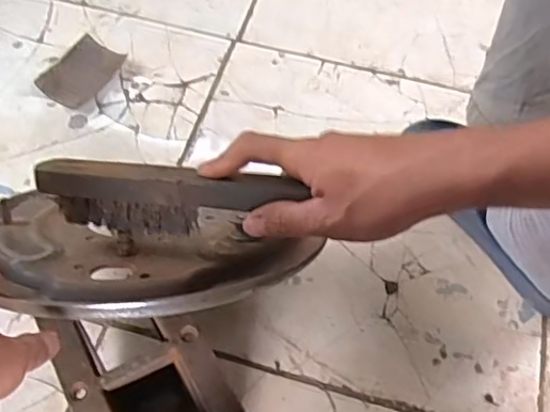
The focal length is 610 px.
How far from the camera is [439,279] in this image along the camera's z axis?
618mm

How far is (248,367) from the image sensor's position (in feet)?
1.82

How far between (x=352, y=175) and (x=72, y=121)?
45.9cm

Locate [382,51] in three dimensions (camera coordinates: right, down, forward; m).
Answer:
(0.140, -0.201, 0.792)

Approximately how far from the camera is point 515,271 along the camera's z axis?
602mm

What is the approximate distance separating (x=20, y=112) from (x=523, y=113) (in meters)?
0.53

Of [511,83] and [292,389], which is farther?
[292,389]

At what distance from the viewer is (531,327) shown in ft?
1.95

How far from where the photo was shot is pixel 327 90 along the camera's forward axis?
0.75 meters

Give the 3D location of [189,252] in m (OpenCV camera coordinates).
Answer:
(-0.061, 0.033, 0.431)

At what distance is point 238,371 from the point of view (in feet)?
1.81

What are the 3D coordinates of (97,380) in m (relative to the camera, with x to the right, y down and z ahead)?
(-0.120, 0.118, 0.407)

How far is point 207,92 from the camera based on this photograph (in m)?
0.73

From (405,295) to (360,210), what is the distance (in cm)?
30.0

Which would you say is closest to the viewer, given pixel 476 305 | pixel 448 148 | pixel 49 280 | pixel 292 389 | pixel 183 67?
pixel 448 148

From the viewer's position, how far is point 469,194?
31.8 cm

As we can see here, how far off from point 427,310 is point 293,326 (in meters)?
0.14

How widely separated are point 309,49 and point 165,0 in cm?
20.9

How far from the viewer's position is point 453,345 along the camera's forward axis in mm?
582

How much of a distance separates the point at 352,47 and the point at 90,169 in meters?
0.48

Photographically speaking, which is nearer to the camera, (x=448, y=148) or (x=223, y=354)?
(x=448, y=148)

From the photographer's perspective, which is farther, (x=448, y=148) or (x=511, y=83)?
(x=511, y=83)

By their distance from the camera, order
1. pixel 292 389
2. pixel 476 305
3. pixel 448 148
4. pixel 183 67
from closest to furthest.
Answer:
1. pixel 448 148
2. pixel 292 389
3. pixel 476 305
4. pixel 183 67
